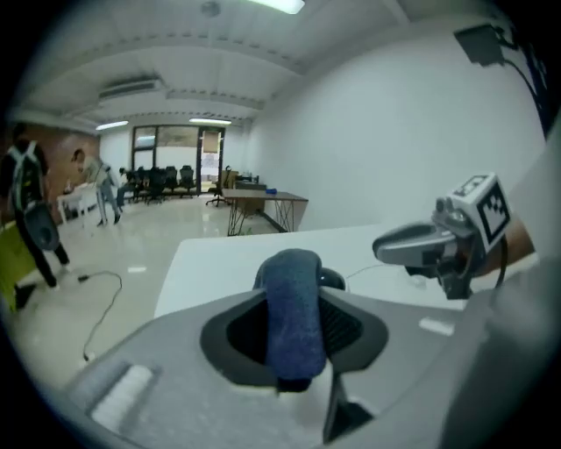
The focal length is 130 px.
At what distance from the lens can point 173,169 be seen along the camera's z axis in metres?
3.417

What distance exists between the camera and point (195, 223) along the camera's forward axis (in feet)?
7.401

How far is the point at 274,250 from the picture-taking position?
39.5 centimetres

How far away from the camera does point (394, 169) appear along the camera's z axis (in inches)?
30.82

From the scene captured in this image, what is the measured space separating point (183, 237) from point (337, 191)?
7.332 ft

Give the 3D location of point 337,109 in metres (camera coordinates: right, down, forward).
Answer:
(0.551, -1.225, 1.122)

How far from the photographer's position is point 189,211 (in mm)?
2719

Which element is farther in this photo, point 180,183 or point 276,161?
point 180,183

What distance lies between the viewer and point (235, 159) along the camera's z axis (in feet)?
14.278

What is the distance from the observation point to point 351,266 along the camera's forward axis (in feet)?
1.153

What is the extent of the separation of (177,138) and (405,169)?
18.797 feet

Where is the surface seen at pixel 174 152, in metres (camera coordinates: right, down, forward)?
(-3.757, -2.363, 3.373)

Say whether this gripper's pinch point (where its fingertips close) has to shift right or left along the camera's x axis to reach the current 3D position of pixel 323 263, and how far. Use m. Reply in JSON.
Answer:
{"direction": "right", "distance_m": 0.098}

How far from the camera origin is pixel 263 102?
2.680 metres

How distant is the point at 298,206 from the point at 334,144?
92.0cm

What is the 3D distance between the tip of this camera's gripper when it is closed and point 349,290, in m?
0.224

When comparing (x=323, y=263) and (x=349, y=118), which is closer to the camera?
(x=323, y=263)

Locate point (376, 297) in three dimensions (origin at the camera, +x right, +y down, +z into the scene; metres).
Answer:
(0.202, 0.170, 0.238)

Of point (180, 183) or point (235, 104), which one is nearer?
point (235, 104)

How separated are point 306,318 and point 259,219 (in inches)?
111.21

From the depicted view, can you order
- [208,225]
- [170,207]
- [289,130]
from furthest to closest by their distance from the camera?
[170,207]
[208,225]
[289,130]

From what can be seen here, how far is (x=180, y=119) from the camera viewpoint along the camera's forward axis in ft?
9.664

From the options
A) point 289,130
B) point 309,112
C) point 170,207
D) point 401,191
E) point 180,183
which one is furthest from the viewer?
point 180,183

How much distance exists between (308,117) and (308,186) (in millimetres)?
979

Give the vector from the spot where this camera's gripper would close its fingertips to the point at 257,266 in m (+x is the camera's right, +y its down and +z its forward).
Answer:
(-0.079, 0.056, 0.204)

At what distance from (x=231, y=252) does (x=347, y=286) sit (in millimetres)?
313

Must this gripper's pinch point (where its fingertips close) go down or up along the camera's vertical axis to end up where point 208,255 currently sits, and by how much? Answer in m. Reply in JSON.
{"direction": "down", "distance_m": 0.036}
